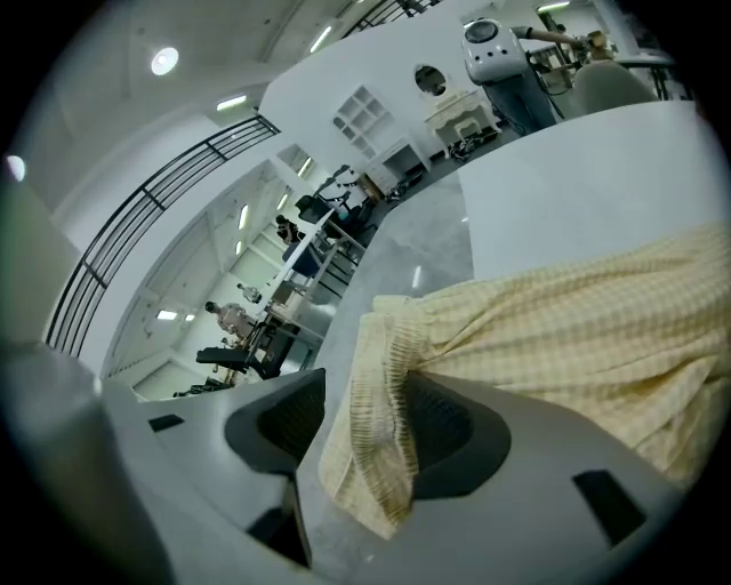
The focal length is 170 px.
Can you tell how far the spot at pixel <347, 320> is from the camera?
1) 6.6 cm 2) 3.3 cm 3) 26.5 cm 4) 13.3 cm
3
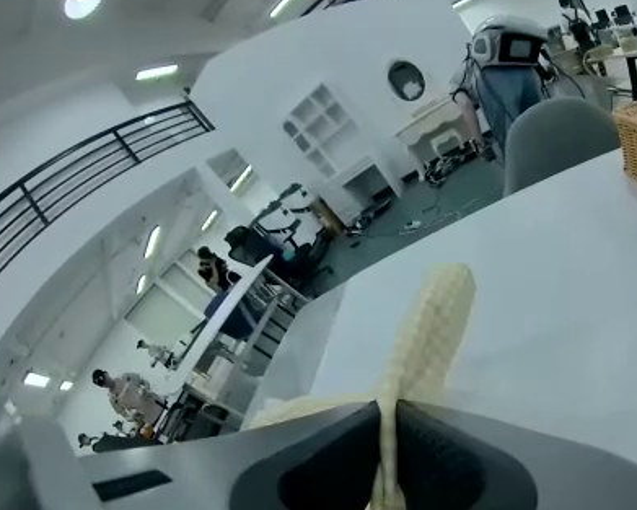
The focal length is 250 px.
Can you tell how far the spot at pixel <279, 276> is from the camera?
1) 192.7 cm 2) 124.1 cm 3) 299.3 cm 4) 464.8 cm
3
